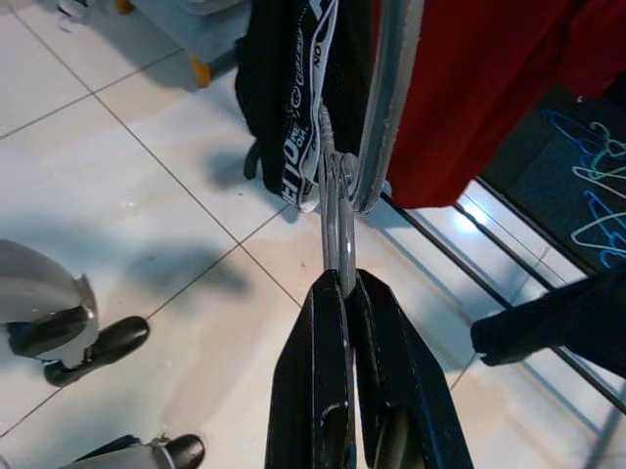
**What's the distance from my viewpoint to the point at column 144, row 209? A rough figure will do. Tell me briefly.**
83 centimeters from the camera.

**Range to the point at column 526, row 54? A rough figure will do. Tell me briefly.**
I'd estimate 49 centimeters.

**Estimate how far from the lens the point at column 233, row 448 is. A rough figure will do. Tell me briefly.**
About 68 centimeters.

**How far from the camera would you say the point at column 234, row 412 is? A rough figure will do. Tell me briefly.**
Around 71 centimeters.

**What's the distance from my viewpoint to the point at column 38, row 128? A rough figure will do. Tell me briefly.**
I'd estimate 86 centimeters.

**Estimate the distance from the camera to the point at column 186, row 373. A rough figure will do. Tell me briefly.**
Estimated at 71 centimeters.

